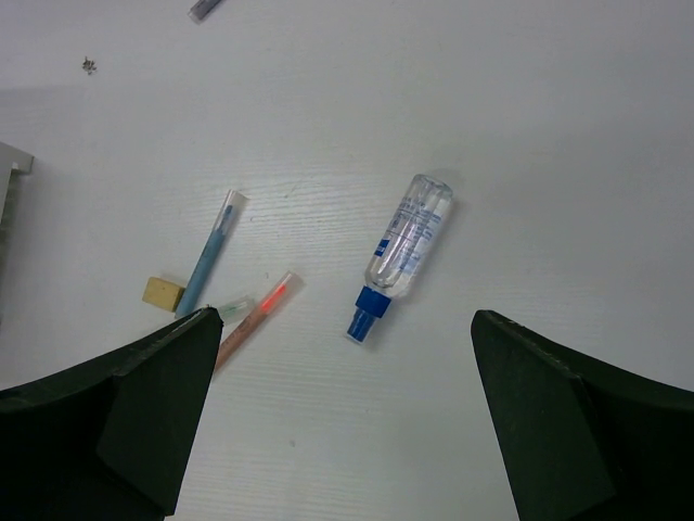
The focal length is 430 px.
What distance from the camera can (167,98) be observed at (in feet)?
1.324

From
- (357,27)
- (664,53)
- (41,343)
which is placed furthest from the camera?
(41,343)

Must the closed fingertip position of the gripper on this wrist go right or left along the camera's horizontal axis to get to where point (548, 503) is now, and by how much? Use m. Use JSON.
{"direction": "right", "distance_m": 0.044}

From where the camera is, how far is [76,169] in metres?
0.417

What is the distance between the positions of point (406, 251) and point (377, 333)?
6.7 centimetres

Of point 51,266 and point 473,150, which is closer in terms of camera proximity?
point 473,150

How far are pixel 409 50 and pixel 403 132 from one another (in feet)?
0.240

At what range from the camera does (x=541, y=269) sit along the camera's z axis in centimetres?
30.1

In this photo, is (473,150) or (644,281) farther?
(473,150)

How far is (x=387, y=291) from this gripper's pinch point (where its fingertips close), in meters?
0.156

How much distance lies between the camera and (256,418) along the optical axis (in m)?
0.333

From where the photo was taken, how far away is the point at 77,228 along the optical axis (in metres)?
0.405

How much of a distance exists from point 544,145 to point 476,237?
8.4 centimetres

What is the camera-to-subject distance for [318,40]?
374 mm

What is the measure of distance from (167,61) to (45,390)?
0.413 m

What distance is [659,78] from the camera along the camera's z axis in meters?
0.302

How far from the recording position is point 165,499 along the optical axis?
10.8cm

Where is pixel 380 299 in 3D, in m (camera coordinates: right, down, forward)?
(0.026, 0.028, 0.303)

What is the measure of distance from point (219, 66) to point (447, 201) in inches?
9.83

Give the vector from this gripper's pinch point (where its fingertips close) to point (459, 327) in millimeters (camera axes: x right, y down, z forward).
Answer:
(84, 29, 159)

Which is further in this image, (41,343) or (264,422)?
(41,343)

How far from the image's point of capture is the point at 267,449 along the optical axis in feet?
1.074

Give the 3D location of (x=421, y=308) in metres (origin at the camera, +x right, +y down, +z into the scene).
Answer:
(0.058, 0.037, 0.317)

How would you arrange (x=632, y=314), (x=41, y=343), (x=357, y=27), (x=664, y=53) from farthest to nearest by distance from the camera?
(x=41, y=343)
(x=357, y=27)
(x=664, y=53)
(x=632, y=314)

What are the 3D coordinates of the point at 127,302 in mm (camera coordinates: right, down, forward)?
(-192, 39, 378)

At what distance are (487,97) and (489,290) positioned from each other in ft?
0.493

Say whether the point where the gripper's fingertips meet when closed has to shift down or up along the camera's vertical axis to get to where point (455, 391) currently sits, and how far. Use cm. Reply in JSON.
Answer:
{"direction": "down", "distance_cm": 7.3}
